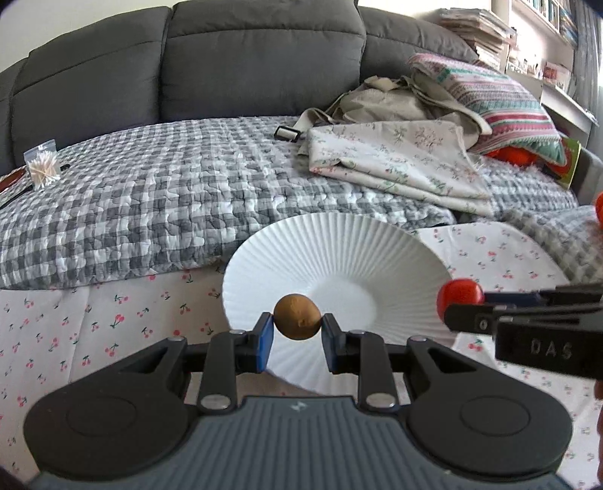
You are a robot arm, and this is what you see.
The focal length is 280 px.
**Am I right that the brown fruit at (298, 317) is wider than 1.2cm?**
Yes

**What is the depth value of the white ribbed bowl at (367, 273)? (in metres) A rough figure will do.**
Looks like 0.29m.

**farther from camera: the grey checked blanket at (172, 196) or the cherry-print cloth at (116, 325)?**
the grey checked blanket

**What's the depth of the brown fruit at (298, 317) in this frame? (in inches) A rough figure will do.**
Somewhere near 6in.

